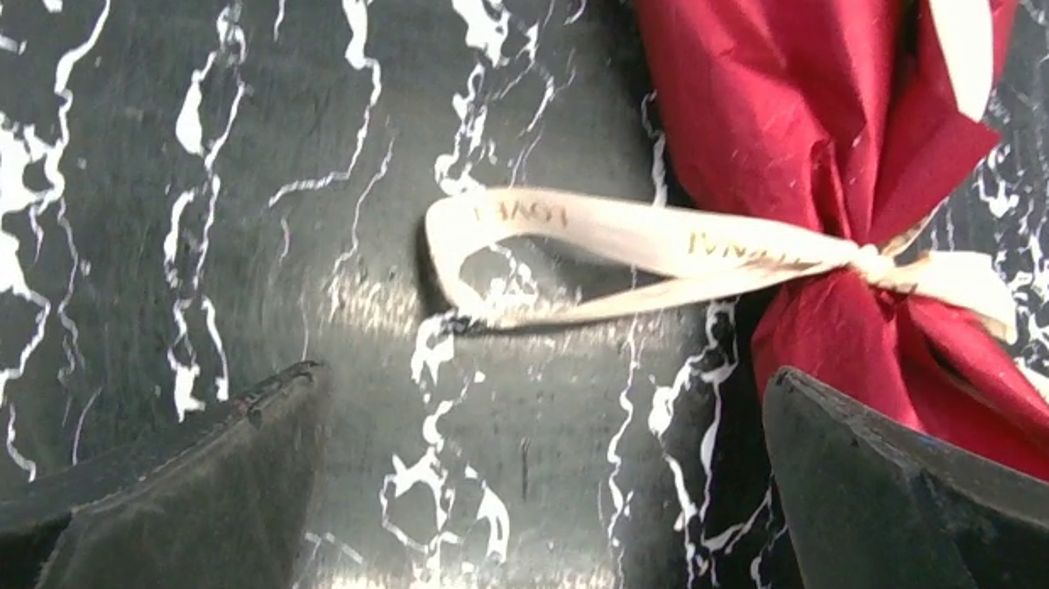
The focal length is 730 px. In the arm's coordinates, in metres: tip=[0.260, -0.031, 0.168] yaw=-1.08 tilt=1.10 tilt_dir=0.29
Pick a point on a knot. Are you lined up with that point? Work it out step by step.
Knot: pixel (872, 261)
Spot straight below the gripper: (409, 403)
Gap right in the picture ≈ 0.172 m
Gap up in the picture ≈ 0.057 m
Picture right, in the arm's axes = (cos(yaw), sin(yaw)) = (cos(-1.08), sin(-1.08)) = (0.471, -0.882)
Picture up, in the arm's axes = (-sin(yaw), cos(yaw)) = (0.882, 0.471)
Move = gap right × picture right + gap up × picture up = 0.172 × (0.471, -0.882) + 0.057 × (0.882, 0.471) = (0.131, -0.125) m
Target = tip + move = (0.260, -0.031) + (0.131, -0.125) = (0.391, -0.156) m
Length of the move = √(0.131² + (-0.125)²) = 0.181 m
Lined up (within 0.02 m)? 0.181 ≥ 0.02, so no
